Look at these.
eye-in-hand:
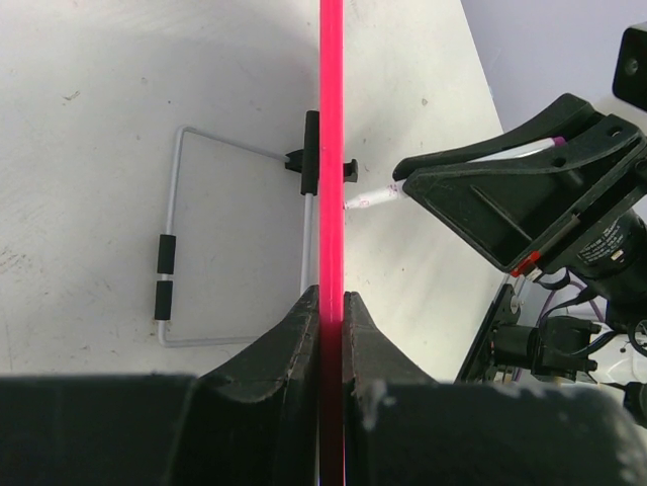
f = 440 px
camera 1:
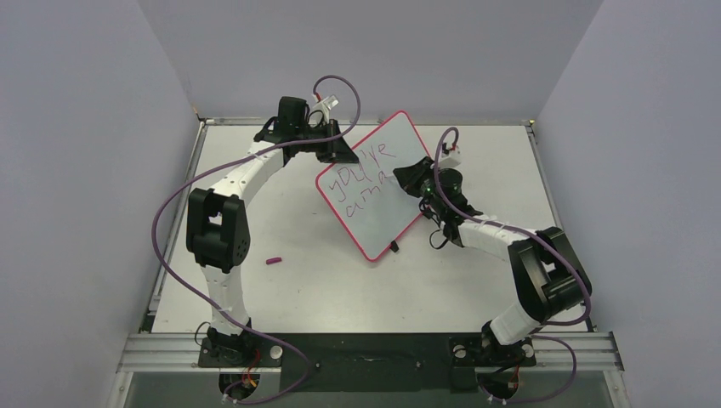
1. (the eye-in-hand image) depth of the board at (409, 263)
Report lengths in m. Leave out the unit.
0.509
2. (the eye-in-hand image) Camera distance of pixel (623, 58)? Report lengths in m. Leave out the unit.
0.242
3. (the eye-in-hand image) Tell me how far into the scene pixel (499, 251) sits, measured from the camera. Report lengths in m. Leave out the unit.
0.249
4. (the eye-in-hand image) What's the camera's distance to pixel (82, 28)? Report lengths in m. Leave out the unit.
0.272
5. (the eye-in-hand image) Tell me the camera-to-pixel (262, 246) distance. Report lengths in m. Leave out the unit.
0.361
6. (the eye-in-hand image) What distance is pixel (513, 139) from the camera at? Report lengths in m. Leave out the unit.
0.249
